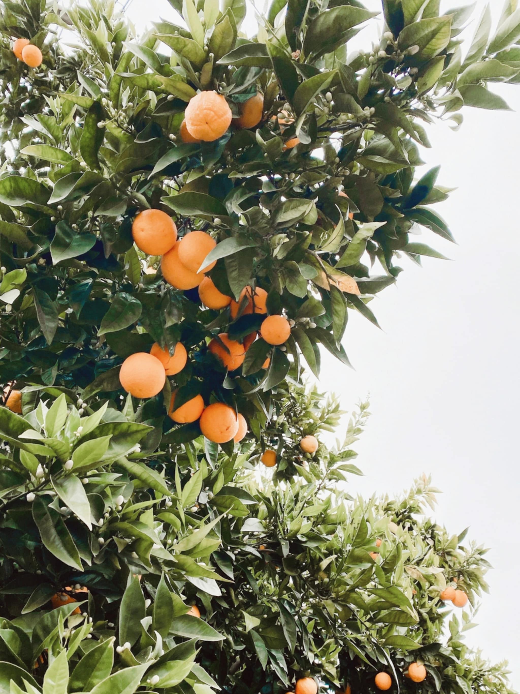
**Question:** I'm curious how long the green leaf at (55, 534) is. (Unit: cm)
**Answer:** Approximately 10.0 centimeters

